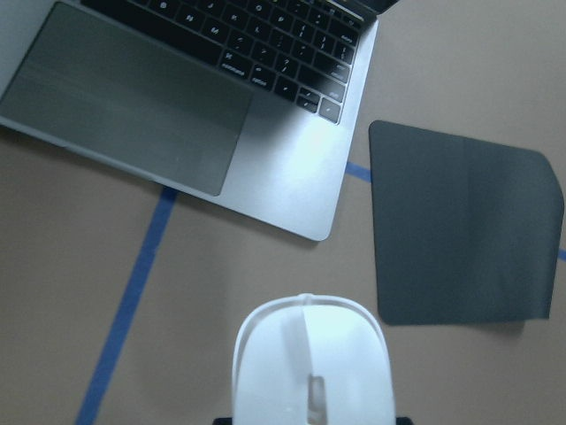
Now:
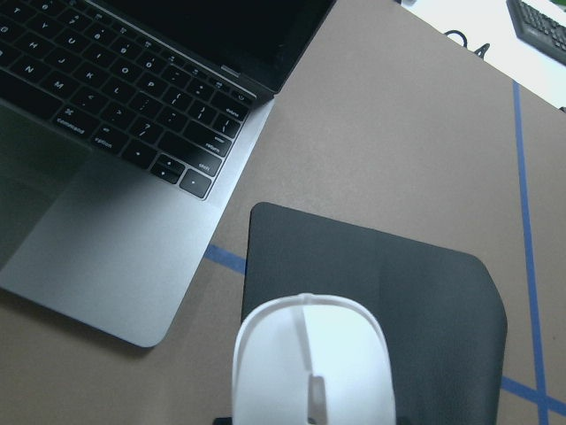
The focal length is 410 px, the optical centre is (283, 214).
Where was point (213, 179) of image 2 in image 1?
[341, 104]
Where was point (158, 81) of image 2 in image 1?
[285, 14]
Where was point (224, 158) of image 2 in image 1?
[347, 85]
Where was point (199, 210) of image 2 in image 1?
[335, 133]
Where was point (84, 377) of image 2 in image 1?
[282, 263]
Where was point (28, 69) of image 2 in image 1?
[189, 18]
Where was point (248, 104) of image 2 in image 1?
[358, 27]
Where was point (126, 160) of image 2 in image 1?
[278, 95]
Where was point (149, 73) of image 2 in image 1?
[277, 8]
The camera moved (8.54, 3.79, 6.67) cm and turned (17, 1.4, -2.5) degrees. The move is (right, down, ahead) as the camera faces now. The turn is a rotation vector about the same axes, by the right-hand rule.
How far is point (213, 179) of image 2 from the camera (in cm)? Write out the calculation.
Same point in image 1: (341, 104)
Lens distortion: small
Corrected for the turn = (341, 104) rotated by (-17, -1.4, 2.5) degrees = (331, 231)
Shift in x = 331 − 213 = 118 px
Pixels from centre = 331 − 283 = 48 px
Depth = (focal length × move right − pixels from centre × move ahead) / shift = (410 × 8.54 − 48 × 6.67) / 118 = (3501.4 − 320.16) / 118 = 3181.24 / 118 = 27.0 cm
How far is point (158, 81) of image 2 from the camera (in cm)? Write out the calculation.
Same point in image 1: (285, 14)
Lens distortion: small
Corrected for the turn = (285, 14) rotated by (-17, -1.4, 2.5) degrees = (281, 149)
Shift in x = 281 − 158 = 123 px
Pixels from centre = 281 − 283 = -2 px
Depth = (focal length × move right − pixels from centre × move ahead) / shift = (410 × 8.54 − (-2) × 6.67) / 123 = (3501.4 − (-13.34)) / 123 = 3514.74 / 123 = 28.6 cm
